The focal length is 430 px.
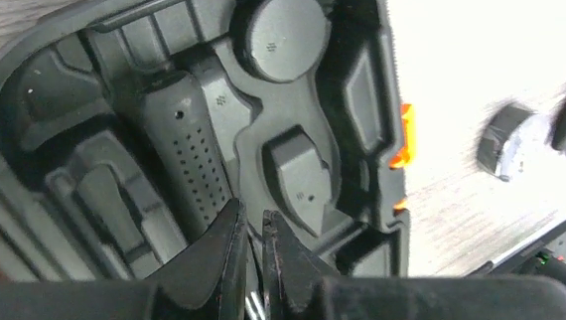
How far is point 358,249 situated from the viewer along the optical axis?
243 mm

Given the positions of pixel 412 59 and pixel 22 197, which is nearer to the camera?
pixel 22 197

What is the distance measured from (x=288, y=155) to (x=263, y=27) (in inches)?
2.25

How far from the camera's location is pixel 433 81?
0.822 ft

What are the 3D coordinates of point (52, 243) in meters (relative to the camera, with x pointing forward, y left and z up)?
(0.127, 0.070, -0.026)

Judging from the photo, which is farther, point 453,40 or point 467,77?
point 467,77

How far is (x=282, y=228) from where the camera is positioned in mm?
112

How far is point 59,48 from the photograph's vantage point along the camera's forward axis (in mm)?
130

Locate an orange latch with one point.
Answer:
(408, 133)

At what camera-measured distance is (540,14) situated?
28.4cm

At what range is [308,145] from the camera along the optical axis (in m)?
0.190

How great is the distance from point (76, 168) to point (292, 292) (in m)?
0.093

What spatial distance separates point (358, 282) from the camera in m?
0.035

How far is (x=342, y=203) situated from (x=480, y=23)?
0.436 ft

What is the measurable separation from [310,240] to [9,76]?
17.0cm

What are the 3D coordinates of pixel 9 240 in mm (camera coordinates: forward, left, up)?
(122, 81, -24)

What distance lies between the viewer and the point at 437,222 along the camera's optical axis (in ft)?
1.064

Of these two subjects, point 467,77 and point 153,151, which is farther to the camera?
point 467,77
